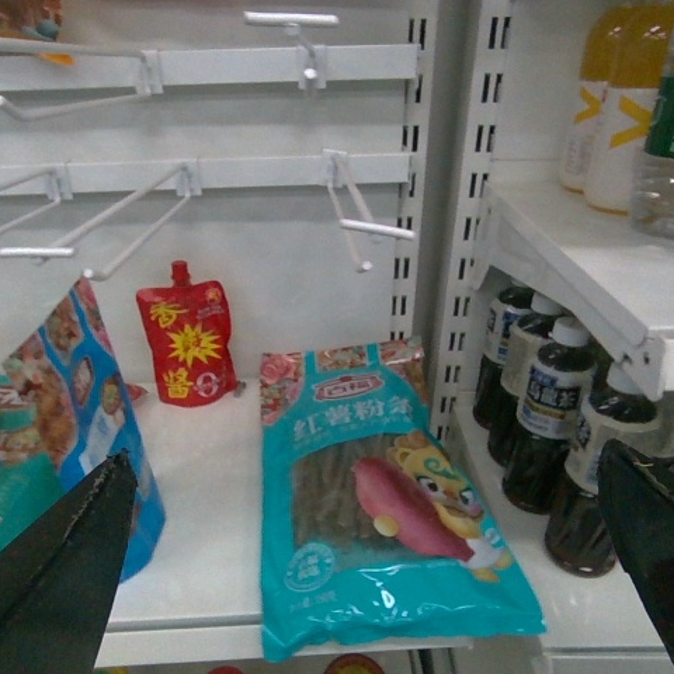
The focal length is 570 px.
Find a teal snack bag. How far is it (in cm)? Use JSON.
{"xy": [385, 546], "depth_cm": 43.3}
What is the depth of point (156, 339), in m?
0.633
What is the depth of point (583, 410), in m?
0.472
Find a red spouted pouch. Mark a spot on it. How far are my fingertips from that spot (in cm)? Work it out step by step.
Where the fingertips would meet: pixel (359, 479), depth ≈ 10.0 cm
Red spouted pouch: pixel (184, 316), depth ≈ 62.7 cm
Ahead = object depth − fingertip depth = 62.7 − 10.0 = 52.7 cm
Right of the fingertips ≈ -14.8 cm
Down from the fingertips ≈ -6.1 cm
Total distance = √(ahead² + right² + down²) = √(52.7² + (-14.8)² + (-6.1)²) = 55.1 cm
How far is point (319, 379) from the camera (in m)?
0.660
